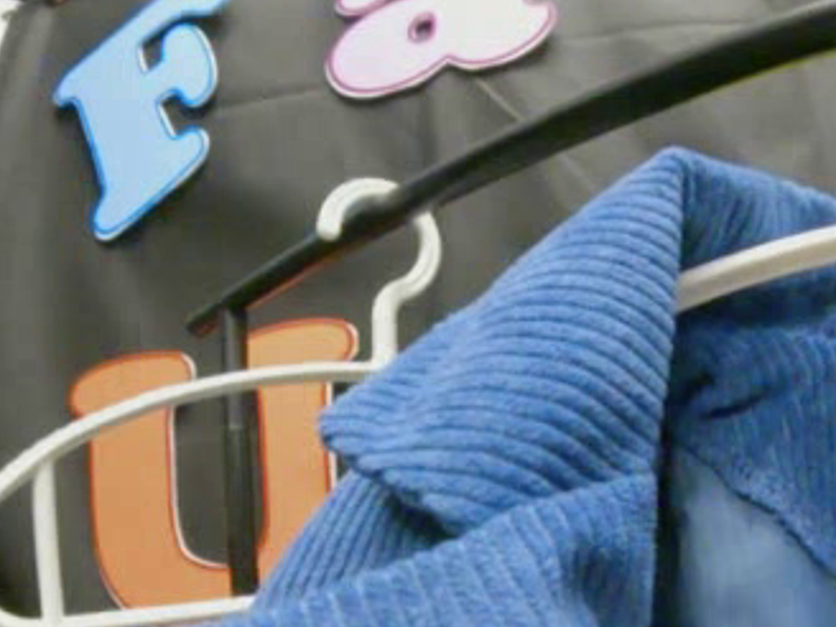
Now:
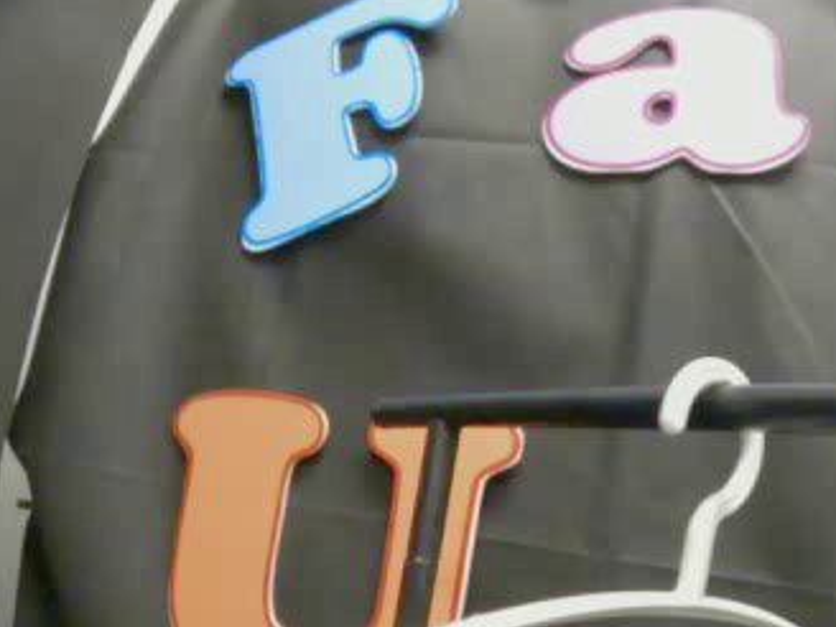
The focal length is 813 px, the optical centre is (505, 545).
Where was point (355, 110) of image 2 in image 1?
[165, 99]
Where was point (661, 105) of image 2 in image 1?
[422, 26]
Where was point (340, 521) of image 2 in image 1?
[219, 448]
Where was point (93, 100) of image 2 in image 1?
out of view
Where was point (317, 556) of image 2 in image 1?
[207, 484]
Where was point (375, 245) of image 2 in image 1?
[205, 208]
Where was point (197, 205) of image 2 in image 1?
[51, 214]
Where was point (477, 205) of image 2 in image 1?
[282, 149]
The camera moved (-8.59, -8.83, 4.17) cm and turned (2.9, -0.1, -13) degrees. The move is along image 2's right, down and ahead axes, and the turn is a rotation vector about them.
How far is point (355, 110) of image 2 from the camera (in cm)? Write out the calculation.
Same point in image 1: (165, 99)
Lens distortion: too large to triangulate
Estimated depth ≈ 63.8 cm
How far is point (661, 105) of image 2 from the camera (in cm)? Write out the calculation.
Same point in image 1: (422, 26)
Lens distortion: too large to triangulate
Estimated depth ≈ 58.9 cm
